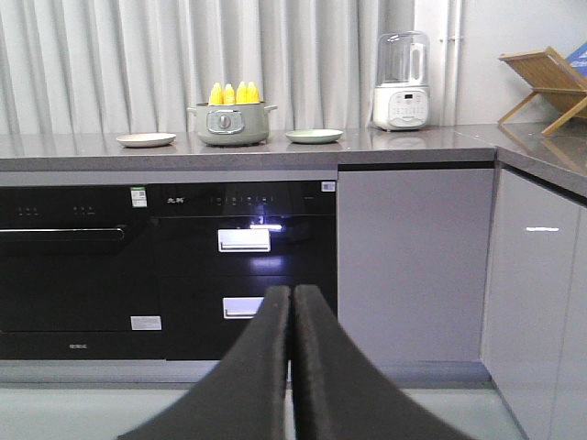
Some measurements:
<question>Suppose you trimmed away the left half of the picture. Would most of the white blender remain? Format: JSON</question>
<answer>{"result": "yes"}</answer>
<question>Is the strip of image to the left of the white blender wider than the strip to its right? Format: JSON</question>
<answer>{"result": "yes"}</answer>
